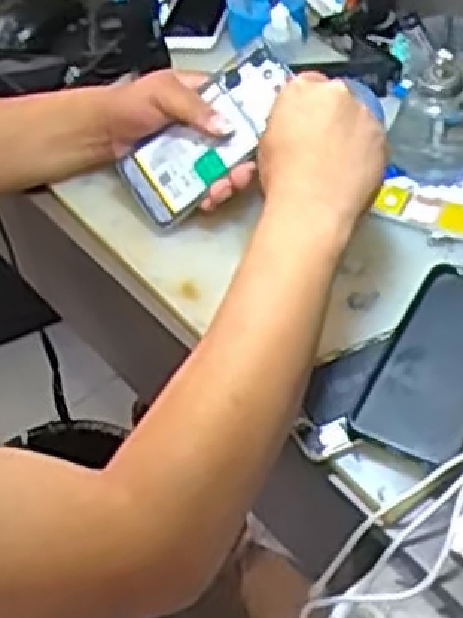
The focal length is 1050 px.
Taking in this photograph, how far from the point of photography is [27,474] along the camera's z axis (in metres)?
0.597

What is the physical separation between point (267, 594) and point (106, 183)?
0.595m

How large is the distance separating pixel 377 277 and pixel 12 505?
1.111 feet

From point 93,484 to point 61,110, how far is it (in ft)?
1.258

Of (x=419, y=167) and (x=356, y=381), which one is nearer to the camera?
(x=356, y=381)

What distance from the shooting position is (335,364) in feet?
2.432

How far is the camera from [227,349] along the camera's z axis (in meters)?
0.640

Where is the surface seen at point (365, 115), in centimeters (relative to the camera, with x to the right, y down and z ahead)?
(9.3, -13.4, 71.7)

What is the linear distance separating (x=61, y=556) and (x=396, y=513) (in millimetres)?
215

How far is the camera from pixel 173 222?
841 millimetres

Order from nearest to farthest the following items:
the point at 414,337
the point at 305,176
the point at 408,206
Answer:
the point at 305,176 < the point at 414,337 < the point at 408,206

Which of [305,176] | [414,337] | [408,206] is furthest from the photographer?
[408,206]

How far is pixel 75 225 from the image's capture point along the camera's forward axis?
0.909 meters

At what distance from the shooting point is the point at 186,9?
1085mm

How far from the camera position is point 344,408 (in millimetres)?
715

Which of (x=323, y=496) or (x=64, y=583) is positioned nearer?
(x=64, y=583)

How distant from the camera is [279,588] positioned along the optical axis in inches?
49.40

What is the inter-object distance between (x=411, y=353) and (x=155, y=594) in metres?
0.247

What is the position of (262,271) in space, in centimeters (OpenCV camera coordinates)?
(2.0, -2.4, 66.2)

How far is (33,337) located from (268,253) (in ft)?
3.758

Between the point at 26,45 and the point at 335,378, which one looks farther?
the point at 26,45

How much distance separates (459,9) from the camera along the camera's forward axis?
962 millimetres

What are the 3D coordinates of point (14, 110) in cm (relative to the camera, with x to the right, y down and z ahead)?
(-18.3, -16.7, 88.6)
